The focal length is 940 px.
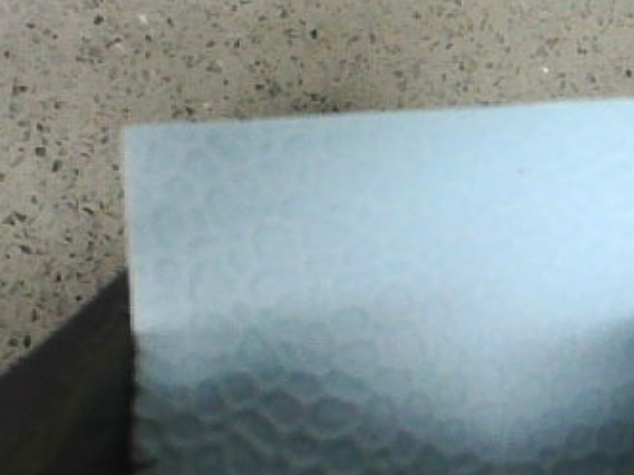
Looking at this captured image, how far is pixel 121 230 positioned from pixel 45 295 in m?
0.022

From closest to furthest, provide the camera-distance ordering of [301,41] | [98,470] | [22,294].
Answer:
1. [98,470]
2. [22,294]
3. [301,41]

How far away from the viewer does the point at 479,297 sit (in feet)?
0.333

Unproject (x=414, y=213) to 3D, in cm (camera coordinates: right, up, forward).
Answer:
(1.1, 0.3, 10.1)

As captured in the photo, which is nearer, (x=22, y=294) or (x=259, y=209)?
(x=259, y=209)

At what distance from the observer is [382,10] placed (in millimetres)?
254

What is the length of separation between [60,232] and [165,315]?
13.7cm

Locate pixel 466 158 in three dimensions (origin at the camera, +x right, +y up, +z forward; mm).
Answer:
(16, 9, 101)

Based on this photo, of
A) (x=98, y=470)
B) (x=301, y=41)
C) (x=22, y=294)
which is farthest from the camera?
(x=301, y=41)

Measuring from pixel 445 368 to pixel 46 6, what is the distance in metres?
0.175

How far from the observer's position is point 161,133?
0.100 meters

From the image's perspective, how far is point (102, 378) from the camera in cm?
9.2

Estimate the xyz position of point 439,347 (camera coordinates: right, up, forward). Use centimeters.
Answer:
(1.3, -1.2, 10.1)

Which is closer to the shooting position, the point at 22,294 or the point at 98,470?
the point at 98,470

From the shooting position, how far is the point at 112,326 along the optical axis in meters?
0.101

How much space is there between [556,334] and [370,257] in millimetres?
22

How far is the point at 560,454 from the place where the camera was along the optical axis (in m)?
0.102

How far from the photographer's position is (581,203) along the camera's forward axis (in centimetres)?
10.2

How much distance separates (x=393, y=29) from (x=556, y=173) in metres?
0.160

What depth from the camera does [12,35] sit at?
236 millimetres

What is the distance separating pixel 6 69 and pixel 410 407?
0.169 metres

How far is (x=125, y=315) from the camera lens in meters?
0.103

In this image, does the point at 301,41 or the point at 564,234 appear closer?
the point at 564,234
